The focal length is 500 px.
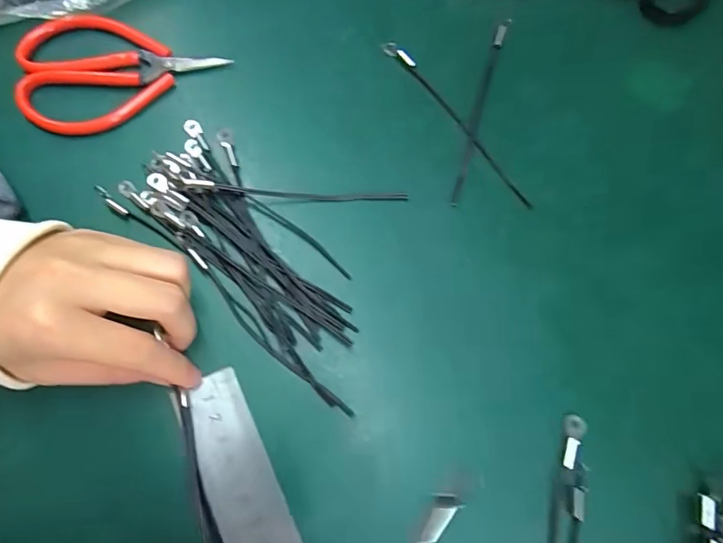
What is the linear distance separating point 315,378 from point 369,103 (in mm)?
157

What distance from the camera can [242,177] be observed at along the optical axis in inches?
10.27

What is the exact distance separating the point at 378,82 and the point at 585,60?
4.76 inches

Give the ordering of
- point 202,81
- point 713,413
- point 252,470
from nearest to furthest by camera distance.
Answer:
1. point 252,470
2. point 713,413
3. point 202,81

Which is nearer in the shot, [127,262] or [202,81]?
[127,262]

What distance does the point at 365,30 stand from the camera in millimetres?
299

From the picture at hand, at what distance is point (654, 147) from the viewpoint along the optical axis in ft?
0.956

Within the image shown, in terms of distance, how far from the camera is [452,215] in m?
0.270

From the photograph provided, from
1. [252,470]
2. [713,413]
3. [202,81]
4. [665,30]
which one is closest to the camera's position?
[252,470]

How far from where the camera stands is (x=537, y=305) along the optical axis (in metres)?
0.261

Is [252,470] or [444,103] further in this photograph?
[444,103]

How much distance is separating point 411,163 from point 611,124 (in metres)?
0.115

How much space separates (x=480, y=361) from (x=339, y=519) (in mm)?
101

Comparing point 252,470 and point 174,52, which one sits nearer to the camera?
point 252,470

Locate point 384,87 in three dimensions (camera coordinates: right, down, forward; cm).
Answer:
(1.3, -10.6, 28.8)

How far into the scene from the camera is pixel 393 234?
265 mm

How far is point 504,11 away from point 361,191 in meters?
0.142

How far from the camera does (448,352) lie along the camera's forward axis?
253mm

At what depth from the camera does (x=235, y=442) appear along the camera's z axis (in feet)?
0.759

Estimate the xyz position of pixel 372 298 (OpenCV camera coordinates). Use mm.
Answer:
(5, 14, 256)

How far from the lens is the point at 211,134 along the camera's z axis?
0.871 feet

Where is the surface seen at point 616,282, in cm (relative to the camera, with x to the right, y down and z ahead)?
(13.0, 0.6, 26.7)

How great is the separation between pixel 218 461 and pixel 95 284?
0.101 m
